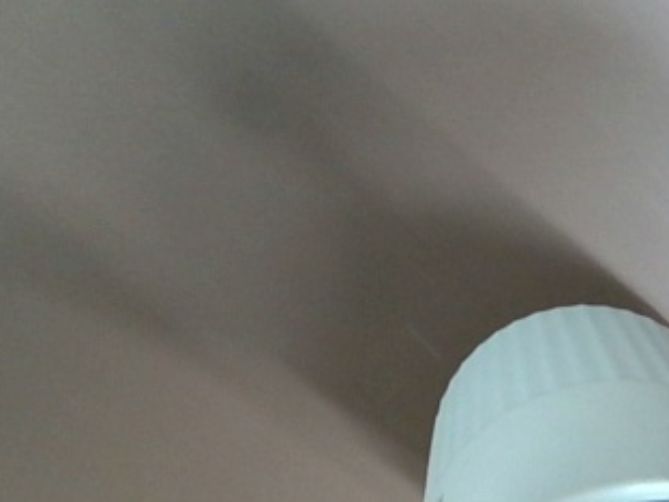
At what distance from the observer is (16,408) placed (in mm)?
262

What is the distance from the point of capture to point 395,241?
217 mm

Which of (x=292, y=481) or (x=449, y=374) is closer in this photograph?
(x=449, y=374)

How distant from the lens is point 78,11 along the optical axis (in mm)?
229

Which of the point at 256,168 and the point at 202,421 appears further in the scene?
the point at 202,421

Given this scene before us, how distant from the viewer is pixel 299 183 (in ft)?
0.725

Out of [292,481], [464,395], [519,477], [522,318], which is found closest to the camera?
[519,477]

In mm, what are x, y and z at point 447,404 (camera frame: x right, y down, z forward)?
(27, 37, 199)

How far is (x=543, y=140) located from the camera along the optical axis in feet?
0.657

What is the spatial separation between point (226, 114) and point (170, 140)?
0.056 ft

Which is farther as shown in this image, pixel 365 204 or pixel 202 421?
pixel 202 421

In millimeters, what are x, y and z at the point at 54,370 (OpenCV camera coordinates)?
(-80, 35, 255)

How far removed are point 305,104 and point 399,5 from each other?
0.034 meters

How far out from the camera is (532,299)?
20.9cm

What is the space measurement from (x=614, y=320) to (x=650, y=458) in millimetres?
81

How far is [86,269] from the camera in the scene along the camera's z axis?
9.63 inches

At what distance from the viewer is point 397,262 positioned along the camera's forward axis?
21.8cm

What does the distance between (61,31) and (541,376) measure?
15.4 cm

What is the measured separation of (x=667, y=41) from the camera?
0.614 ft

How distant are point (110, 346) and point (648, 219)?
153 millimetres

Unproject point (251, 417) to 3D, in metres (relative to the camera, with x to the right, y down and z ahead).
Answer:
(-0.023, 0.047, 0.240)

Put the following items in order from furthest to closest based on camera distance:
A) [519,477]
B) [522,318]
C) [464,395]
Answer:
[522,318]
[464,395]
[519,477]

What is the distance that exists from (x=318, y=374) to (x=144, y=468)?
6.4cm
